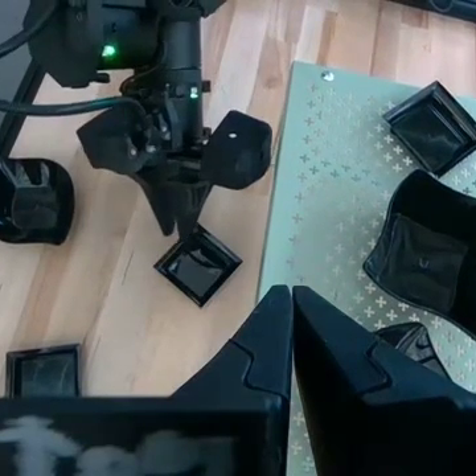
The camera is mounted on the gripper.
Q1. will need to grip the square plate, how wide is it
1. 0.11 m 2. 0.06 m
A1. 2

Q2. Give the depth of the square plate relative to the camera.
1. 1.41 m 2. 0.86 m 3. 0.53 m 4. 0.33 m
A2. 4

